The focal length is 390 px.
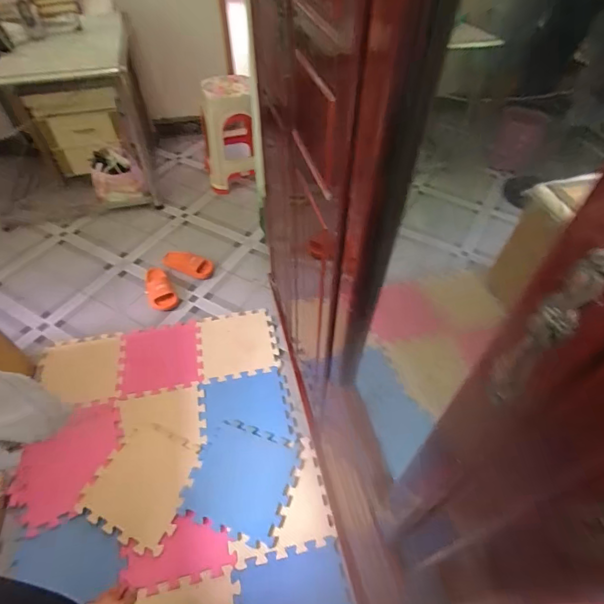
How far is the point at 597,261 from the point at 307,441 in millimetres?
1162

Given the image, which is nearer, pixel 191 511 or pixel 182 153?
pixel 191 511

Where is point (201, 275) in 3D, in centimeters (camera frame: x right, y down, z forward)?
(-41.9, -11.0, 160.8)

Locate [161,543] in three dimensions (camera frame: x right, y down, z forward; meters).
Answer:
(-0.381, 0.657, 1.046)

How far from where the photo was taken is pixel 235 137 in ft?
6.514

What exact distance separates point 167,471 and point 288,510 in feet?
1.235

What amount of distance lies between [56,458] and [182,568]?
0.504 m

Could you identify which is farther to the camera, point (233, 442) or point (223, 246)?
point (223, 246)

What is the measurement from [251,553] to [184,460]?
0.321 m

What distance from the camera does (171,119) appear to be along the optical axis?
1928mm

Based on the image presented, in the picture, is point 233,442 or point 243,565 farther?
point 233,442

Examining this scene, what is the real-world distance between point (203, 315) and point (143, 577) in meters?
0.835

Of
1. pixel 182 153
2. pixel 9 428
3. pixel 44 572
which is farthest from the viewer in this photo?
pixel 182 153

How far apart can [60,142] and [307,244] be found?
118.9 cm

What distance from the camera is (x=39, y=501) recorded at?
109.8 centimetres

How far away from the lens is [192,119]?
6.125 feet

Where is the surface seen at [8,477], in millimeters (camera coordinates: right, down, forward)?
(-383, 229, 502)

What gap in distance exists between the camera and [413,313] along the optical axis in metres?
1.528

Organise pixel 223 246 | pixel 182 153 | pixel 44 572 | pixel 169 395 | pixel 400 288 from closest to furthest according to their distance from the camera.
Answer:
1. pixel 44 572
2. pixel 169 395
3. pixel 400 288
4. pixel 223 246
5. pixel 182 153

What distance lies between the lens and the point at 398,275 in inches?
79.29

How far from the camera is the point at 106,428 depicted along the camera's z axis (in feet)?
3.990

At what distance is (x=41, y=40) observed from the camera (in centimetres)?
131.3

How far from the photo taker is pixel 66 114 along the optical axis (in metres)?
1.624
